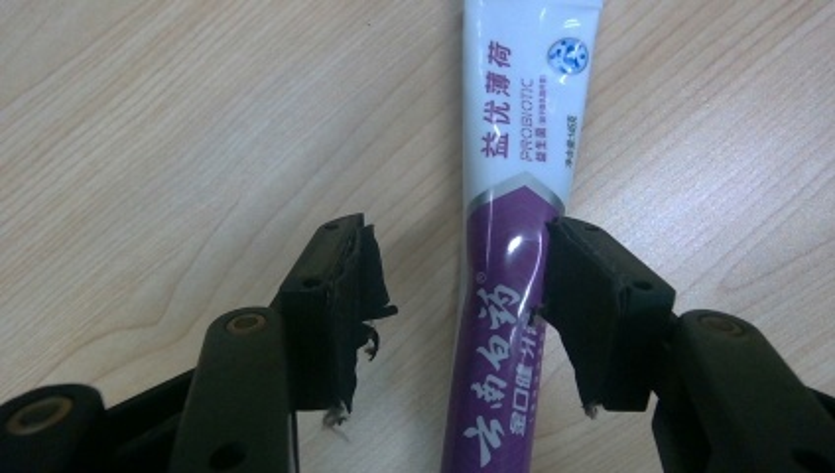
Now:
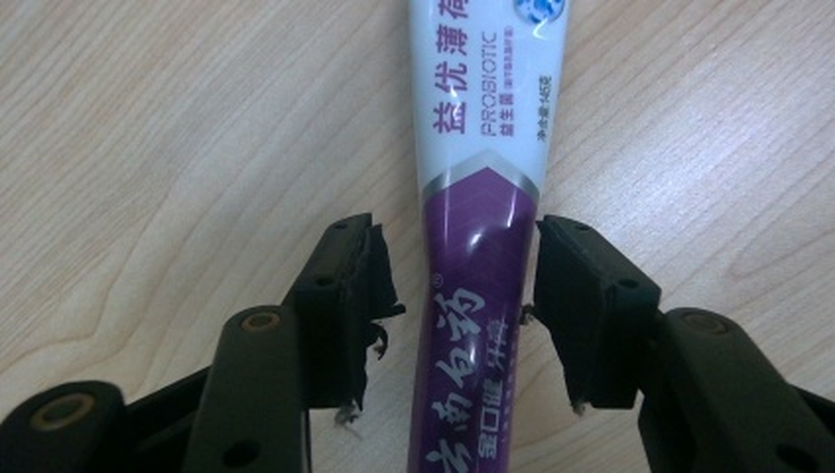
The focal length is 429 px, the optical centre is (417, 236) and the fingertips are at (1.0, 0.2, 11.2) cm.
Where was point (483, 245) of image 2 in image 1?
[519, 249]
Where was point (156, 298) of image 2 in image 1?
[219, 292]
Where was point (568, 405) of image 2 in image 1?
[579, 406]
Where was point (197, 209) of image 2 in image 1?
[265, 214]
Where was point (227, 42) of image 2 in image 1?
[303, 76]
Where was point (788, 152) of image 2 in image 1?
[768, 187]
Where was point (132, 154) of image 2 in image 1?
[213, 164]
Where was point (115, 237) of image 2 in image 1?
[188, 236]
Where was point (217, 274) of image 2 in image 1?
[277, 272]
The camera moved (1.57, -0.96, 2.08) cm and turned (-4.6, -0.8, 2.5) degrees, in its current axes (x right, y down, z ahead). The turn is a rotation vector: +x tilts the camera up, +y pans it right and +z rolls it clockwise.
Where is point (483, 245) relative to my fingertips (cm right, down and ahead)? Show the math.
Match in image 1: (519, 249)
Lens distortion: small
Without the rotation = (519, 249) rotated by (4.6, 0.8, -2.5) degrees = (525, 210)
Parallax in x = 525 - 483 = 42 px
Pixels from centre = 525 - 417 = 108 px
Depth = (focal length * move right - pixels from centre * move ahead) / parallax = (429 * 1.57 - 108 * 2.08) / 42 = (673.53 - 224.64) / 42 = 448.89 / 42 = 10.7 cm
Right of the camera = (x - centre x) * depth / focal length = (483 - 417) * 10.7 / 429 = 1.6 cm
Down from the camera = (y - centre y) * depth / focal length = (245 - 236) * 10.7 / 429 = 0.2 cm
Offset = (right, down, depth) - fingertips = (1.6, 0.2, 10.7) - (1.0, 0.2, 11.2) = (0.6, 0.0, -0.5) cm
If I closed now, would that point be between the fingertips? yes
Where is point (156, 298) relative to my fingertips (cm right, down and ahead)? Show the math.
Match in image 1: (219, 292)
Lens distortion: small
Without the rotation = (219, 292) rotated by (4.6, 0.8, -2.5) degrees = (230, 265)
Parallax in x = 230 - 156 = 74 px
Pixels from centre = 230 - 417 = -187 px
Depth = (focal length * move right - pixels from centre * move ahead) / parallax = (429 * 1.57 - (-187) * 2.08) / 74 = (673.53 - (-388.96)) / 74 = 1062.49 / 74 = 14.4 cm
Right of the camera = (x - centre x) * depth / focal length = (156 - 417) * 14.4 / 429 = -8.8 cm
Down from the camera = (y - centre y) * depth / focal length = (298 - 236) * 14.4 / 429 = 2.1 cm
Offset = (right, down, depth) - fingertips = (-8.8, 2.1, 14.4) - (1.0, 0.2, 11.2) = (-9.8, 1.9, 3.2) cm
If I closed now, would that point be between the fingertips? no
